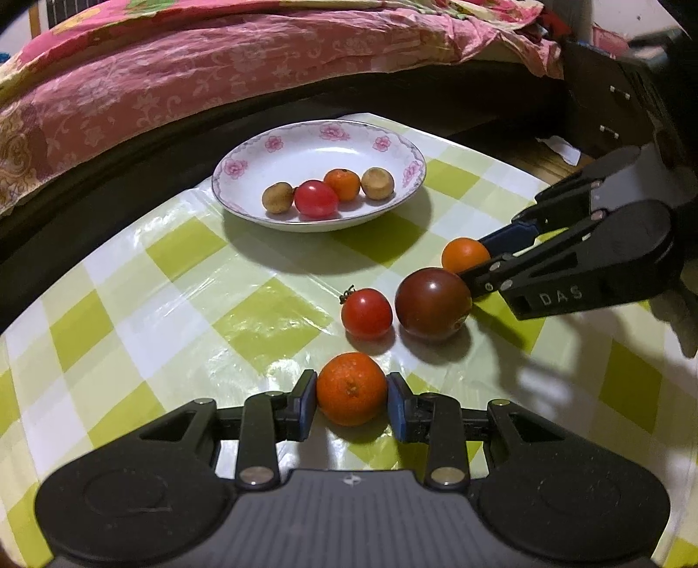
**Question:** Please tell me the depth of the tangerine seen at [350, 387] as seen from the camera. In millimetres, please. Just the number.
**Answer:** 141

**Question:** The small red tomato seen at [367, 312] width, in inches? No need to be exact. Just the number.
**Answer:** 1

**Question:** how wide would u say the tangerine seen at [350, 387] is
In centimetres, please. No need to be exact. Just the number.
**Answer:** 3

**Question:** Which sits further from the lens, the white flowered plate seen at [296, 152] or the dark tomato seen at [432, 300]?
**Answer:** white flowered plate

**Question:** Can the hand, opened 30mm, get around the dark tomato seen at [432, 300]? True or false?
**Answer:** false

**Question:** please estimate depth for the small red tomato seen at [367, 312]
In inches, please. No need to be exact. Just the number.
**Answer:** 7

